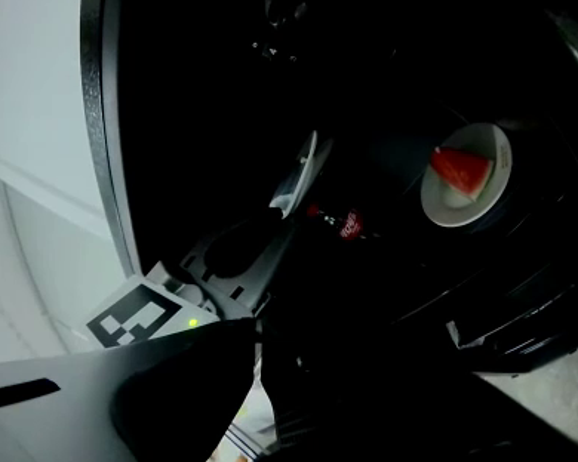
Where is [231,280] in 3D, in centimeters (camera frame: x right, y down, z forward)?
(-4.7, 4.2, 18.0)

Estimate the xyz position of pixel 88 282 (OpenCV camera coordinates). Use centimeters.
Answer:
(-121.2, 34.6, 104.0)

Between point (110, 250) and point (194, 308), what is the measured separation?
1105 mm

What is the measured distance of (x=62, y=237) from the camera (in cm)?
88.0

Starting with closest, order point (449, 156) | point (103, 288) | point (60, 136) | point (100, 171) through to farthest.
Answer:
point (100, 171), point (449, 156), point (60, 136), point (103, 288)

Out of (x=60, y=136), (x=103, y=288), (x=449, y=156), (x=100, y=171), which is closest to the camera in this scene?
(x=100, y=171)

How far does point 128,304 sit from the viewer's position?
0.414 ft

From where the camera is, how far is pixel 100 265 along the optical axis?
3.112ft

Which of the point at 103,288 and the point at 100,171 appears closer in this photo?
the point at 100,171

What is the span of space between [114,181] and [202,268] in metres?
0.103

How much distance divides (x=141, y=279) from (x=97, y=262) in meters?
1.220

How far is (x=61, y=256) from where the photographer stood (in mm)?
963

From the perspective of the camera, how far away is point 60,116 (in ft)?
1.425

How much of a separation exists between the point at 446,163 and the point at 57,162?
1045 mm

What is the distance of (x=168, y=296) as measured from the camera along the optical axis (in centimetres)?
13.5

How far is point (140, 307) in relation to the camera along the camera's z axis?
0.126 m

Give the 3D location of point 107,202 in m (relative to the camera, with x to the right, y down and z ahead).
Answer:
(-0.153, -0.022, 0.151)

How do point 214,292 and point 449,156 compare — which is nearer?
point 214,292

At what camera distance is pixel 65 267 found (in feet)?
3.295

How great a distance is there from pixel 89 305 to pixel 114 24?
182.3cm

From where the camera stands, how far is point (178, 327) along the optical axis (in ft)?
0.392

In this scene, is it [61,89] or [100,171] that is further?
[61,89]

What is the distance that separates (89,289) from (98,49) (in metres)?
1.607
